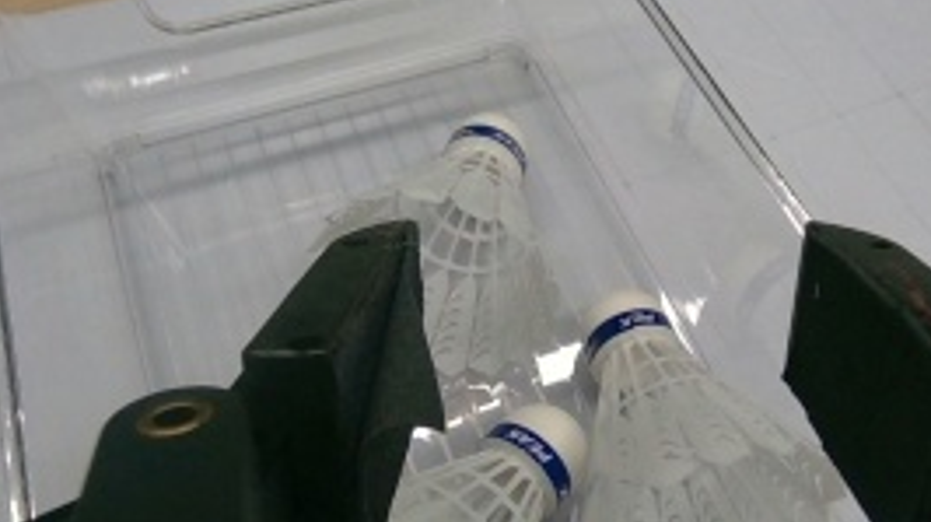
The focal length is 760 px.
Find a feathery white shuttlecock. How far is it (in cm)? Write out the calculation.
Location: (484, 278)
Edge pixels: (410, 173), (536, 350)
Size in the image = sqrt((536 - 410)**2 + (350 - 173)**2) = 217 px
Actual size ~ 6.3 cm
Depth = focal length * actual size / size in the image = 760 * 6.3 / 217 = 22.1 cm
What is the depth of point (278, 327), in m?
0.081
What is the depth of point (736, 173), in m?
0.266
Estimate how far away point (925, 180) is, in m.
0.272
